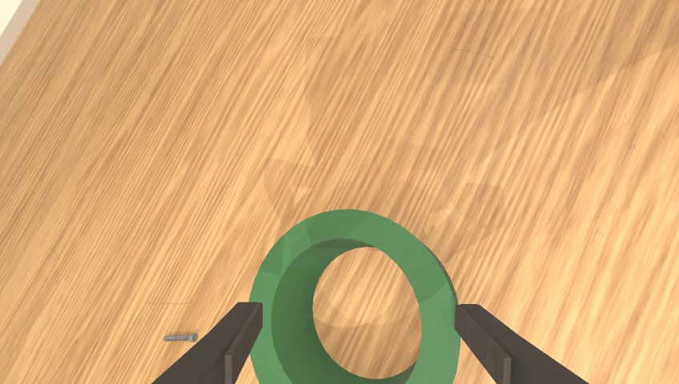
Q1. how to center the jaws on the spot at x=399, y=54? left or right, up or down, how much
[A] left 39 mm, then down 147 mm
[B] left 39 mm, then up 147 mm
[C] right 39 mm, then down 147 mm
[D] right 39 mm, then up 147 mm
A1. [D] right 39 mm, then up 147 mm

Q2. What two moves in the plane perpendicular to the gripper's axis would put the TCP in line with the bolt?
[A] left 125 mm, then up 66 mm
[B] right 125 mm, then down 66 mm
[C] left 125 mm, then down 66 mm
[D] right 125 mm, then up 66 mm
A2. [C] left 125 mm, then down 66 mm

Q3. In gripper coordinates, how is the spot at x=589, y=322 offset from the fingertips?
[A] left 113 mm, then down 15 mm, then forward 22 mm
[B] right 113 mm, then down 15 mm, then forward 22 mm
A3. [B] right 113 mm, then down 15 mm, then forward 22 mm

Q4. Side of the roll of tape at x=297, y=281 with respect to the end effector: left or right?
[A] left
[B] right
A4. [A] left

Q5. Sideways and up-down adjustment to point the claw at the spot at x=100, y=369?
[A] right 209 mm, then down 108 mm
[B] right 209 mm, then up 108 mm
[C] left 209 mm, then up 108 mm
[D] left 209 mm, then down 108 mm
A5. [D] left 209 mm, then down 108 mm

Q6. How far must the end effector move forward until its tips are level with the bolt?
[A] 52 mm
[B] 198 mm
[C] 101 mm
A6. [C] 101 mm

